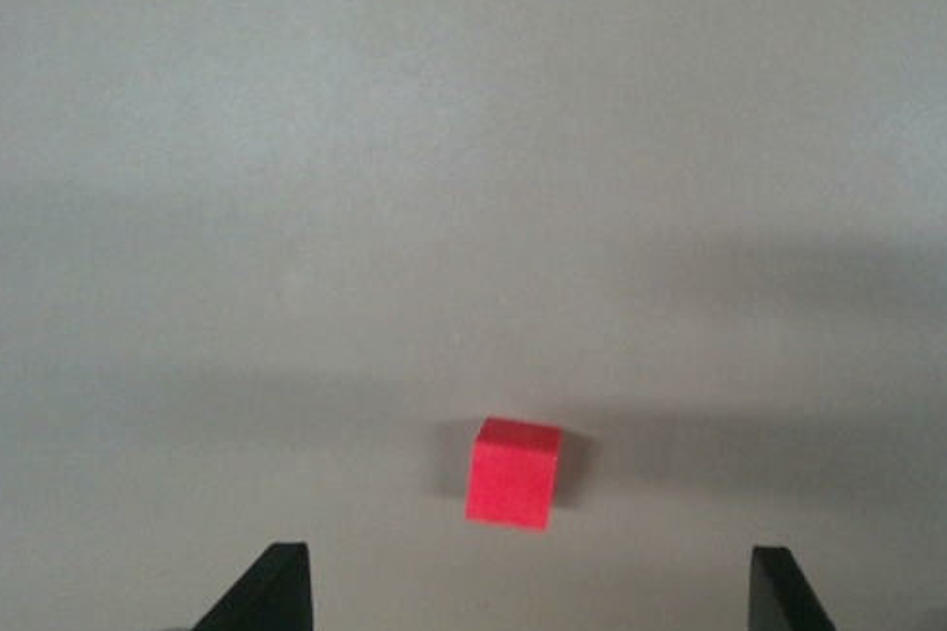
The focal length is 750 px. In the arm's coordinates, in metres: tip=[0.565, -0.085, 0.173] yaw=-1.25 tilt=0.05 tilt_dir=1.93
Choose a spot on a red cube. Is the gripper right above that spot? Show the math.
Red cube: at (514, 473)
Where the gripper would land: (577, 412)
Offset right in the image ~ -0.025 m
Offset up in the image ~ -0.019 m
Image right, in the arm's axes = (cos(yaw), sin(yaw)) = (cos(-1.25), sin(-1.25)) = (0.315, -0.949)
Image up, in the arm's axes = (-sin(yaw), cos(yaw)) = (0.949, 0.315)
Move = offset right * image right + offset up * image up = -0.025 * (0.315, -0.949) + (-0.019) * (0.949, 0.315) = (-0.026, 0.018) m
New position = tip + move = (0.565, -0.085) + (-0.026, 0.018) = (0.539, -0.067) m
Length of the move = sqrt((-0.026)**2 + 0.018**2) = 0.032 m
Lined up (within 0.02 m)? 0.032 >= 0.02, so no
